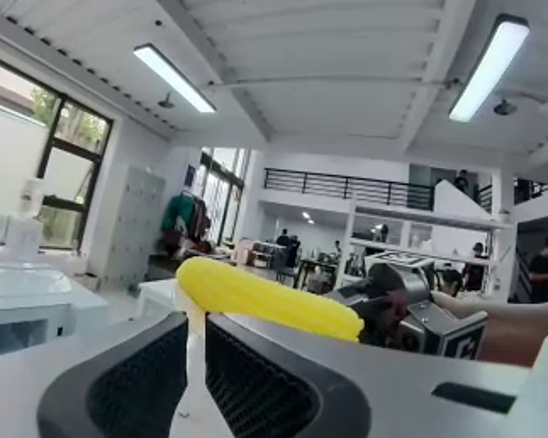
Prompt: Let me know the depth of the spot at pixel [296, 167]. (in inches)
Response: 238.1

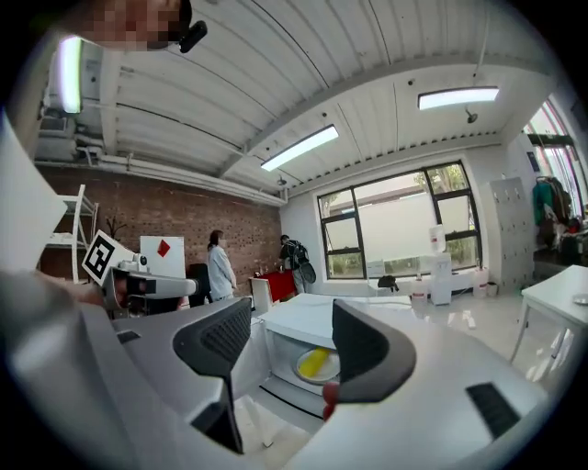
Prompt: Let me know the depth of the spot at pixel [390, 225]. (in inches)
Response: 104.2

